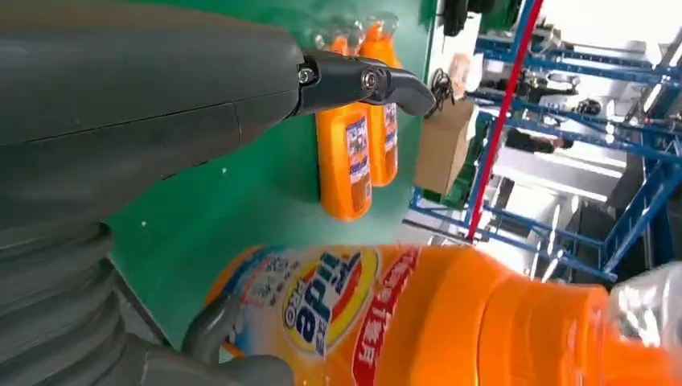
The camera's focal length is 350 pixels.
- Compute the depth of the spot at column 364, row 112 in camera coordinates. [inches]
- Looks like 18.4 inches.
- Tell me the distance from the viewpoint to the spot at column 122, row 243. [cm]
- About 29.6 centimeters.
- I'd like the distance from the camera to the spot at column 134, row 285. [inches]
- The depth is 12.6 inches.
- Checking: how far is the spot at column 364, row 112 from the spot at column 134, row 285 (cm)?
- Somewhere around 33.2 centimeters.
